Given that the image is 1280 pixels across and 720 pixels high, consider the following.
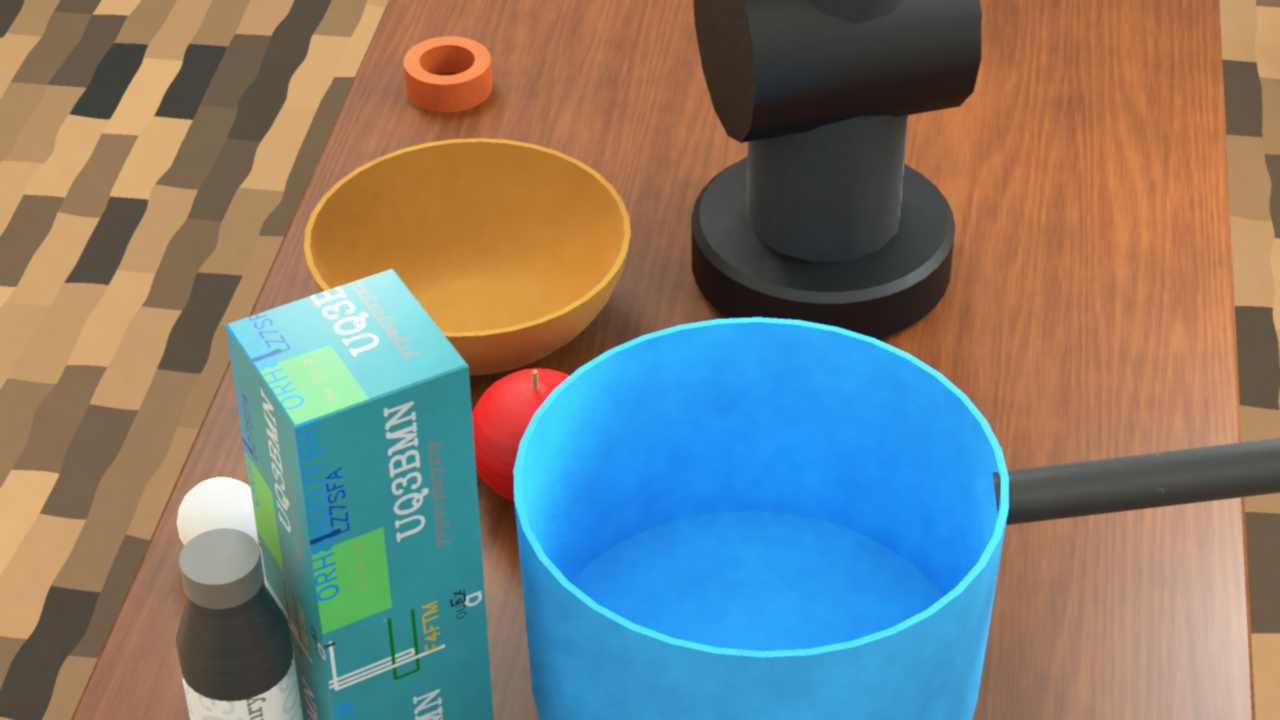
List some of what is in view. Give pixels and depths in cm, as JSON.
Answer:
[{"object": "bowl", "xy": [479, 242], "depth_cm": 126.1}, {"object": "pot", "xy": [788, 527], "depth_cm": 110.8}]

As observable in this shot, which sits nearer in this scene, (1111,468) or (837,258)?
(1111,468)

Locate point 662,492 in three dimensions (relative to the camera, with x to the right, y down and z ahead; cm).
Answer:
(1.0, 6.0, 109.8)

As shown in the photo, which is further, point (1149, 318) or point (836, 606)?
point (1149, 318)

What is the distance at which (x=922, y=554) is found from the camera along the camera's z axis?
3.539 feet

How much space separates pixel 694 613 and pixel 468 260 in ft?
0.909

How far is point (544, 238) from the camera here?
125.3 centimetres

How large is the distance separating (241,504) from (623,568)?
17.4 centimetres

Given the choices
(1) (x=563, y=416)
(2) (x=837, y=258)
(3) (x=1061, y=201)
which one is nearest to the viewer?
(1) (x=563, y=416)

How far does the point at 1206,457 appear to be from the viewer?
958mm

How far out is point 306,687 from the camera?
969 millimetres

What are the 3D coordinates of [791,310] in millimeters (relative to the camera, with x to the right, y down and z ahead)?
(75, -25, 1197)

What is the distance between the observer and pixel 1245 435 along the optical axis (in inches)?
96.88

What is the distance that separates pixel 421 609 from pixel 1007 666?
0.896 feet

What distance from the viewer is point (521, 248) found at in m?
1.257

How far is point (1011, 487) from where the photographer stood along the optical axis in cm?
96.8

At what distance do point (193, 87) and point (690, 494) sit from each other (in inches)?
78.01

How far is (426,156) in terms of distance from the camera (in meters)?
1.251
